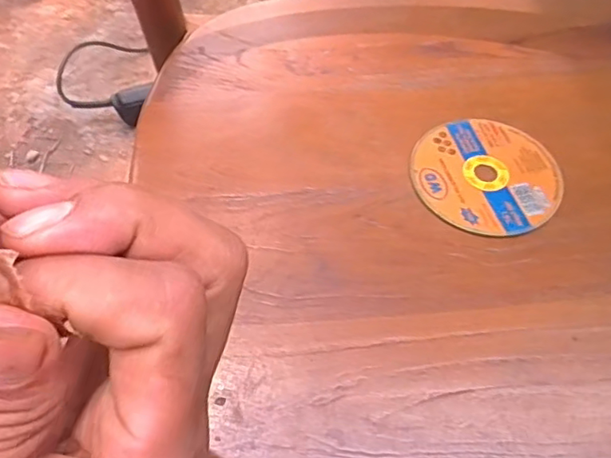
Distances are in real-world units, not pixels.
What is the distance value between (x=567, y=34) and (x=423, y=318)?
303mm

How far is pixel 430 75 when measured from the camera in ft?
1.519

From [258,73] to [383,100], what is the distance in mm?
100

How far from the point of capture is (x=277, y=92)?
17.55 inches

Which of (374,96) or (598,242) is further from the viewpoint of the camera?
(374,96)

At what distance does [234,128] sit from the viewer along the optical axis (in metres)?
0.419

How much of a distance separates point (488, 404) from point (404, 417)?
1.82 inches

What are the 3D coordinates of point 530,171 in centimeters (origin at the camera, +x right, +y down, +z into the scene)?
(15.6, -4.0, 40.4)

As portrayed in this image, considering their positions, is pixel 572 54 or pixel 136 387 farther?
pixel 572 54

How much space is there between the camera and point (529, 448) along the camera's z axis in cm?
30.1

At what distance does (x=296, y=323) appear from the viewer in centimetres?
33.1

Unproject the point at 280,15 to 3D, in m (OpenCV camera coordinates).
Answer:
(-0.021, -0.183, 0.500)

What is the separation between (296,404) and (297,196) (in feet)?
0.458

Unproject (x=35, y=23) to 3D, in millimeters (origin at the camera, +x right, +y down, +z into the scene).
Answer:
(-534, -407, 1160)

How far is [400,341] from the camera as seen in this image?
1.084 feet

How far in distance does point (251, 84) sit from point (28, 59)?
2.789 ft

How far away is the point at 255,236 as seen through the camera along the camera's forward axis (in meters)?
0.367

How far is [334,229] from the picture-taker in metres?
0.371

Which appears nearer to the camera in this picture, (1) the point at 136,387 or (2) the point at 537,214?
(1) the point at 136,387

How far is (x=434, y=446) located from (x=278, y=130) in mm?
235

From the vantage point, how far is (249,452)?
29.1 centimetres

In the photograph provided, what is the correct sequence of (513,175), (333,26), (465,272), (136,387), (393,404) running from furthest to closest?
(333,26) > (513,175) > (465,272) > (393,404) > (136,387)

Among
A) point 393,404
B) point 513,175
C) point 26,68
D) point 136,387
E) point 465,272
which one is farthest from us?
point 26,68
